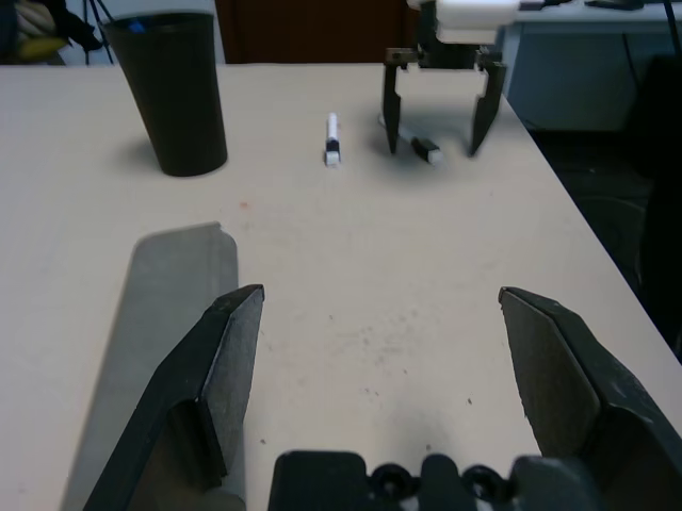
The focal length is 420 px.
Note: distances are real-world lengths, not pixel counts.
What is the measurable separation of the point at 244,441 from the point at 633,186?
1.908 meters

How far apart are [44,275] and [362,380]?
0.693 feet

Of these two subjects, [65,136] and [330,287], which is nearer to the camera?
[330,287]

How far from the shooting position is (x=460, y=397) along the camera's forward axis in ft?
0.600

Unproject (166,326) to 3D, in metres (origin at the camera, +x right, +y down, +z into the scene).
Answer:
(-0.078, 0.030, 0.187)

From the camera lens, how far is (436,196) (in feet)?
1.045

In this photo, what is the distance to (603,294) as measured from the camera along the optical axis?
22.9 cm

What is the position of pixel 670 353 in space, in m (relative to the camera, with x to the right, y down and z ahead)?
(0.155, 0.045, 0.195)

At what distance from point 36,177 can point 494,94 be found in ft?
1.303

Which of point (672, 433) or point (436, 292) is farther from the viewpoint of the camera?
point (436, 292)

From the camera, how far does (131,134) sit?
438 mm

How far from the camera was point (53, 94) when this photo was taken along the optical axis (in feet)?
1.838

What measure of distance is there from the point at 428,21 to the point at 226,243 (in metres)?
0.211

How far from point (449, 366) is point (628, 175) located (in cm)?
191.6

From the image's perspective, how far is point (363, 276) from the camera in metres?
0.249

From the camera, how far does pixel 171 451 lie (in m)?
0.070

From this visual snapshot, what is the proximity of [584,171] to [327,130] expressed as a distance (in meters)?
1.671

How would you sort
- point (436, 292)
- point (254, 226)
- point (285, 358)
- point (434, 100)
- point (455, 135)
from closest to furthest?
point (285, 358)
point (436, 292)
point (254, 226)
point (455, 135)
point (434, 100)

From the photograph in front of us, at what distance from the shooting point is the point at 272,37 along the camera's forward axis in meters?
1.909

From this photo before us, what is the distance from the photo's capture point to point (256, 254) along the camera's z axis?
269 mm

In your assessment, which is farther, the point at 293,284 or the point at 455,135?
the point at 455,135

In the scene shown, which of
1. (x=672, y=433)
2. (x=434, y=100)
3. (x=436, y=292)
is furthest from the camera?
(x=434, y=100)

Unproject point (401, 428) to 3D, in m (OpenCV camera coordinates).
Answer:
(0.025, 0.070, 0.173)
